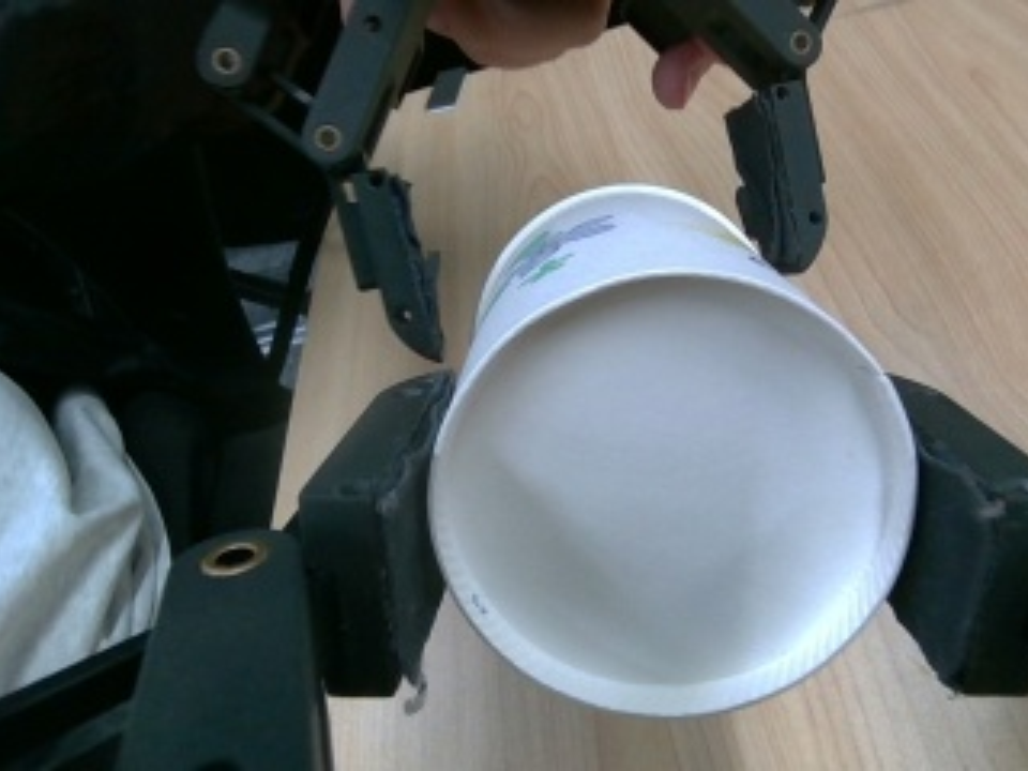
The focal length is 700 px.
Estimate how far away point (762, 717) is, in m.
0.19
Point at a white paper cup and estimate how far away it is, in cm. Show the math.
Position in the image: (676, 457)
Endpoints: (493, 640), (809, 303)
Size in the image = sqrt((809 - 493)**2 + (640 - 303)**2) = 462 px
Physical size ~ 5.0 cm
Depth = focal length * physical size / size in the image = 700 * 5.0 / 462 = 7.6 cm
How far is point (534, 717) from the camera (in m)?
0.20
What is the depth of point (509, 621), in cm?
7.9
